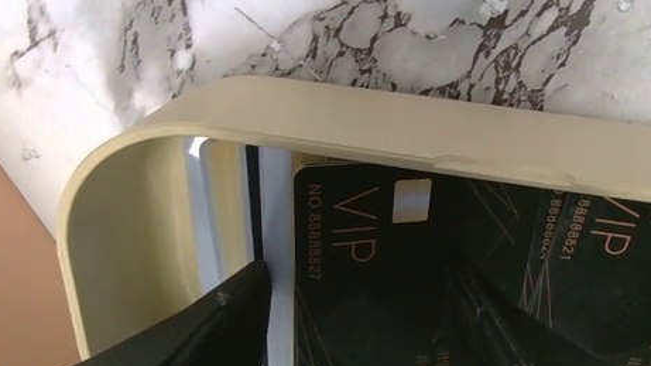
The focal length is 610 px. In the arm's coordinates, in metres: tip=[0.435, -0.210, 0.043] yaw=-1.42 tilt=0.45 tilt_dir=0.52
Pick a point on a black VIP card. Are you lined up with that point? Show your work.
Black VIP card: pixel (370, 228)
Where the gripper would land: (357, 275)
Gap right in the picture ~ 0.003 m
Gap up in the picture ~ 0.014 m
Picture right, in the arm's axes = (cos(yaw), sin(yaw)) = (cos(-1.42), sin(-1.42)) = (0.150, -0.989)
Picture up, in the arm's axes = (-sin(yaw), cos(yaw)) = (0.989, 0.150)
Move = gap right * picture right + gap up * picture up = 0.003 * (0.150, -0.989) + 0.014 * (0.989, 0.150) = (0.014, -0.001) m
Goal = tip + move = (0.435, -0.210) + (0.014, -0.001) = (0.449, -0.211) m
Distance to move = sqrt(0.014**2 + (-0.001)**2) = 0.014 m
Lined up (within 0.02 m)? 0.014 < 0.02, so yes
